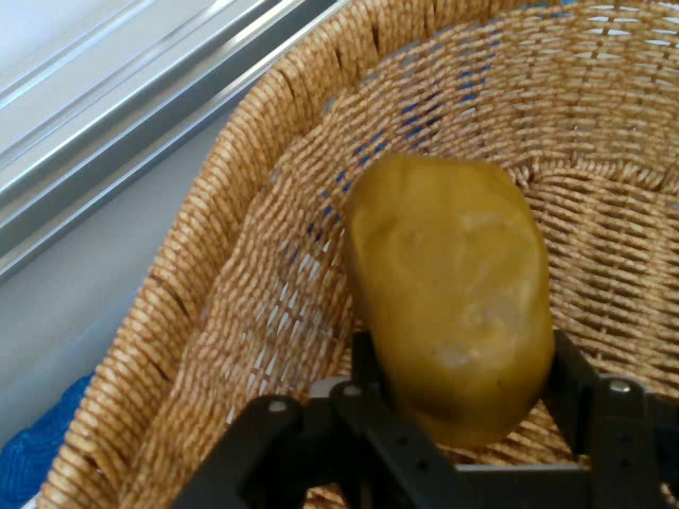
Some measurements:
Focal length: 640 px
- What distance separates point (187, 60) from the camera (centimeters)? No need to be exact. Leave out the unit.
= 32
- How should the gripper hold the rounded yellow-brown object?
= Gently but firmly, from both sides
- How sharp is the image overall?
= The image is a little soft and grainy rather than crisp.
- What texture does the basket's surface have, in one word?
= Woven
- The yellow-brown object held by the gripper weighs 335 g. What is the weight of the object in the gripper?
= The object in the gripper weighs 335 g.
- Calculate the distance from point (86, 477) to the woven wicker basket at pixel (256, 266). (Unit: centimeters) No need to be exact. Leave out the unit.
= 8
